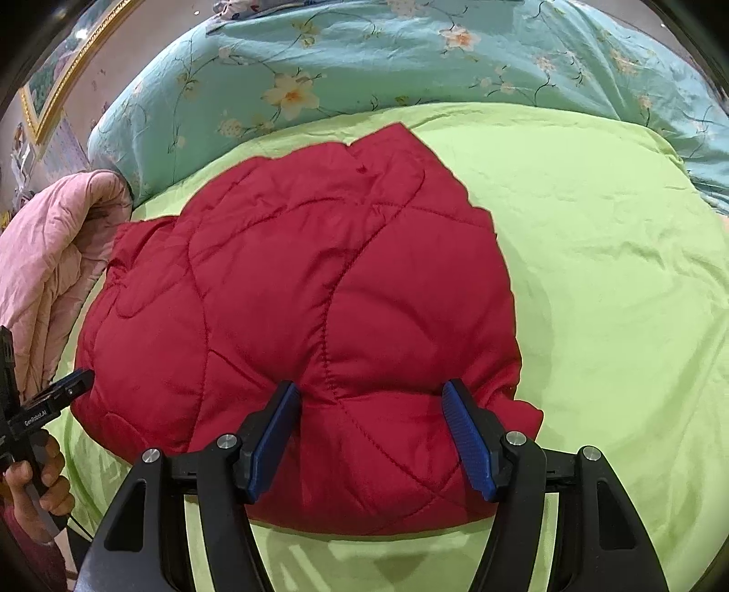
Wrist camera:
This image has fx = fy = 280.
am i right that point x=441, y=106 is further from camera than point x=291, y=246
Yes or no? Yes
Tell me how far it is between point x=291, y=246 and point x=587, y=201. Tell me briefly. About 0.292 m.
Which of point x=581, y=224 and point x=324, y=512 is at the greater distance from the camera? Tell me briefly. The more distant is point x=581, y=224.
Is point x=516, y=114 farther from the camera than point x=177, y=317, or is it the other way around? Tell me briefly. Farther: point x=516, y=114
